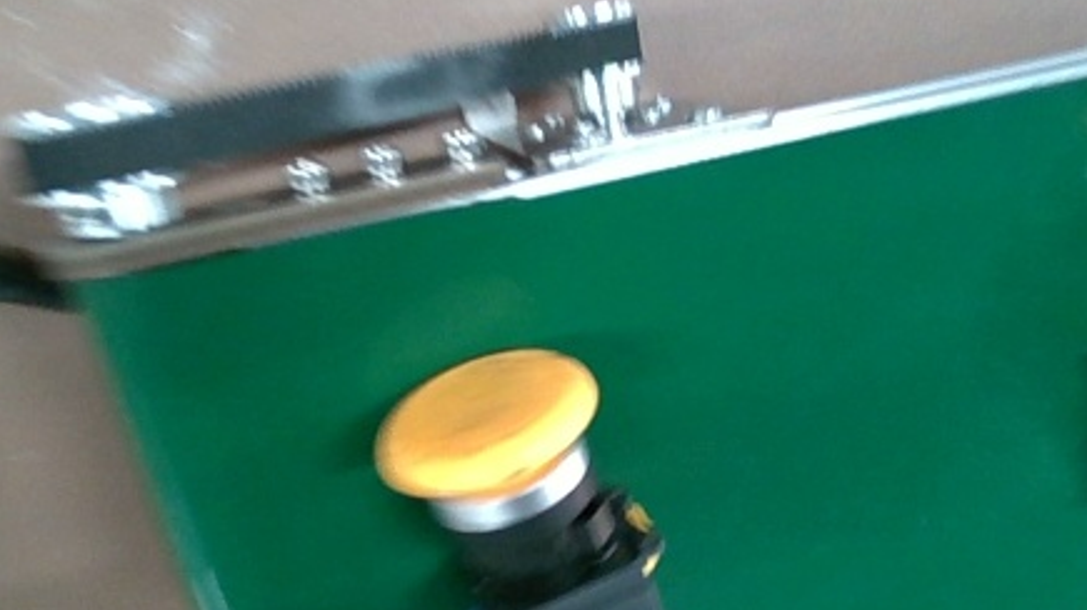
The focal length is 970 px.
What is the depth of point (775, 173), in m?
0.19
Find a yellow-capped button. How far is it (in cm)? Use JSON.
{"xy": [493, 421], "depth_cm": 18.1}
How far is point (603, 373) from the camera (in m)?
0.20
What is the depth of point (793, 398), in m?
0.21
